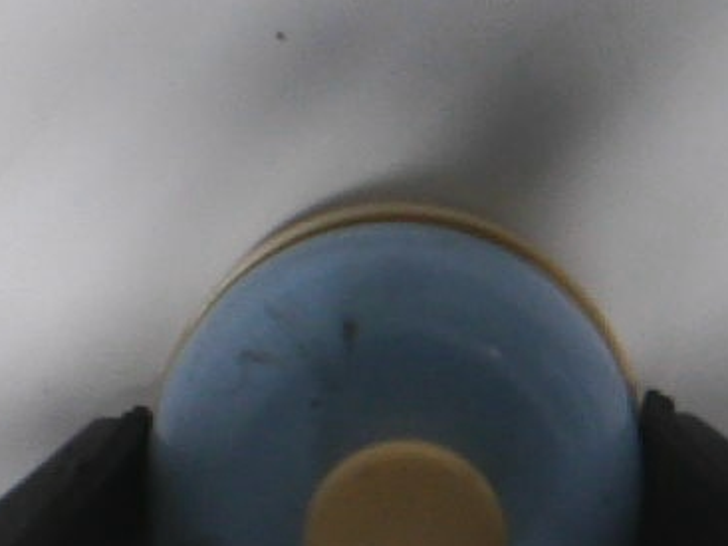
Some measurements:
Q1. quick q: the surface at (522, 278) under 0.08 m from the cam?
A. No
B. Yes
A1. A.

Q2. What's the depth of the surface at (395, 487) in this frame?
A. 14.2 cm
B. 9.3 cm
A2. B.

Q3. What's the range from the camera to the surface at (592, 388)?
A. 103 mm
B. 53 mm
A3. A.

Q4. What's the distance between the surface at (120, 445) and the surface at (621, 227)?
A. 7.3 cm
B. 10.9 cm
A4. A.

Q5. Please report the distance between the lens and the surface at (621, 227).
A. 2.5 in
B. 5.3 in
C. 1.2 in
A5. B.

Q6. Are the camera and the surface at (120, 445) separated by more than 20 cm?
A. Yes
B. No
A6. B.

